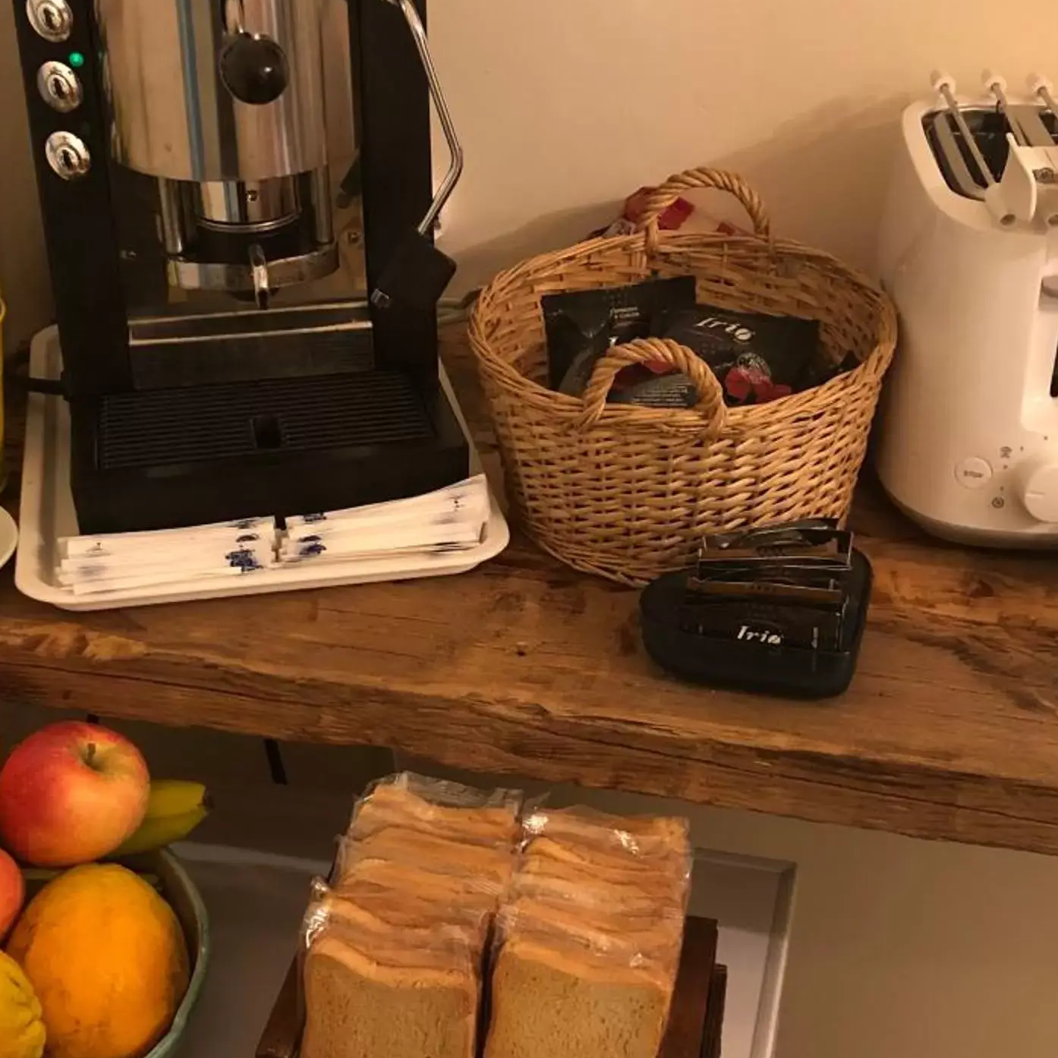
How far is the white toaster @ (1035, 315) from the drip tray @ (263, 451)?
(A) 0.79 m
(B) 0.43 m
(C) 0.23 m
(B) 0.43 m
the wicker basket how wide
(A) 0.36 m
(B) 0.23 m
(B) 0.23 m
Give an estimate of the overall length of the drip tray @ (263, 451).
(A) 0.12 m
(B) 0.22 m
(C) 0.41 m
(B) 0.22 m
